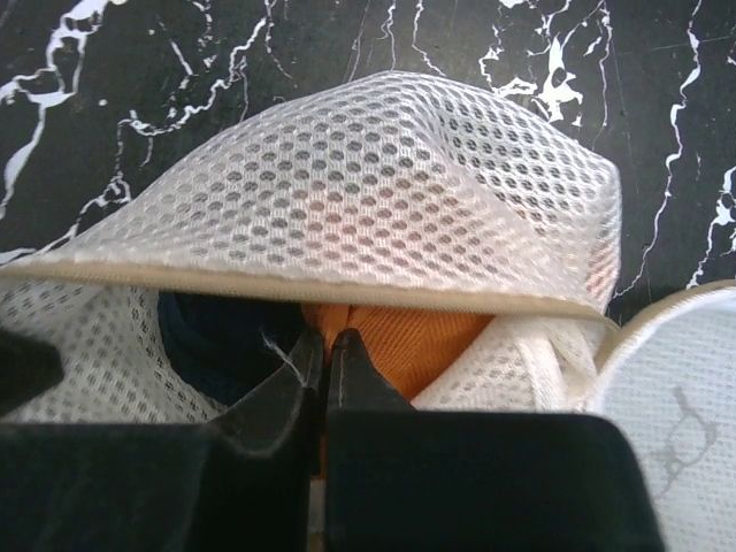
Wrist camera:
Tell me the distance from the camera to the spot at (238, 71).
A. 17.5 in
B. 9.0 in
B

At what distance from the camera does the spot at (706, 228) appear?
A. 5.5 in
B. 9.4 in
B

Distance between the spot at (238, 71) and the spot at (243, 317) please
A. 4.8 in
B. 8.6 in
A

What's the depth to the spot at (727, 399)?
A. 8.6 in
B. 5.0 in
A

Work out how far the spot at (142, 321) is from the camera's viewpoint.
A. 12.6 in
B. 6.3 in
B

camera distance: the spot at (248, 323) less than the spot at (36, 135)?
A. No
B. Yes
B

